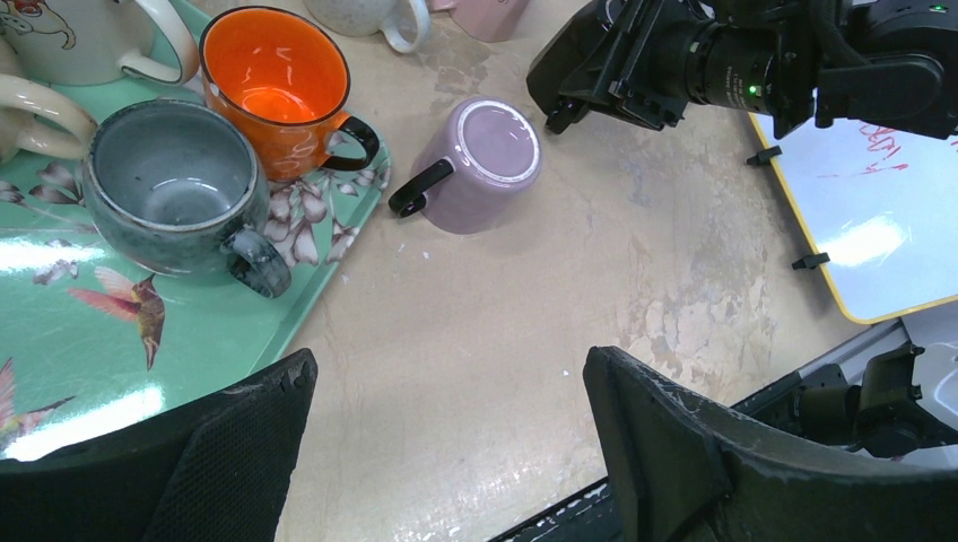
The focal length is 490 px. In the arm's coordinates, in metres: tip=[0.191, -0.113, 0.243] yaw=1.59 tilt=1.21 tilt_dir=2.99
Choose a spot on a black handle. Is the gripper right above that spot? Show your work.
Black handle: pixel (354, 127)
Spot straight below the gripper: (337, 408)
Offset right in the picture ≈ -0.021 m (measured in the arm's xy plane; from this camera angle, the point appears right of the landing spot)
Offset up in the picture ≈ 0.177 m
Picture right, in the arm's axes = (cos(yaw), sin(yaw)) = (cos(1.59), sin(1.59)) = (-0.019, 1.000)
Picture up, in the arm's axes = (-sin(yaw), cos(yaw)) = (-1.000, -0.019)
Move = offset right × picture right + offset up × picture up = -0.021 × (-0.019, 1.000) + 0.177 × (-1.000, -0.019) = (-0.177, -0.024) m
New position = tip + move = (0.191, -0.113) + (-0.177, -0.024) = (0.014, -0.137) m
Length of the move = √((-0.177)² + (-0.024)²) = 0.179 m
Lined up (within 0.02 m)? 0.179 ≥ 0.02, so no
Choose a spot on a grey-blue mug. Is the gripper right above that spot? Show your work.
Grey-blue mug: pixel (174, 177)
Spot straight below the gripper: (337, 408)
Offset right in the picture ≈ -0.127 m
Offset up in the picture ≈ 0.144 m
Picture right, in the arm's axes = (cos(yaw), sin(yaw)) = (cos(1.59), sin(1.59)) = (-0.019, 1.000)
Picture up, in the arm's axes = (-sin(yaw), cos(yaw)) = (-1.000, -0.019)
Move = offset right × picture right + offset up × picture up = -0.127 × (-0.019, 1.000) + 0.144 × (-1.000, -0.019) = (-0.142, -0.130) m
New position = tip + move = (0.191, -0.113) + (-0.142, -0.130) = (0.049, -0.243) m
Length of the move = √((-0.142)² + (-0.130)²) = 0.193 m
Lined up (within 0.02 m)? 0.193 ≥ 0.02, so no
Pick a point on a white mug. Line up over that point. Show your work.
White mug: pixel (81, 40)
Spot straight below the gripper: (337, 408)
Offset right in the picture ≈ -0.184 m
Offset up in the picture ≈ 0.208 m
Picture right, in the arm's axes = (cos(yaw), sin(yaw)) = (cos(1.59), sin(1.59)) = (-0.019, 1.000)
Picture up, in the arm's axes = (-sin(yaw), cos(yaw)) = (-1.000, -0.019)
Move = offset right × picture right + offset up × picture up = -0.184 × (-0.019, 1.000) + 0.208 × (-1.000, -0.019) = (-0.205, -0.188) m
New position = tip + move = (0.191, -0.113) + (-0.205, -0.188) = (-0.014, -0.301) m
Length of the move = √((-0.205)² + (-0.188)²) = 0.278 m
Already lined up (within 0.02 m)? 0.278 ≥ 0.02, so no
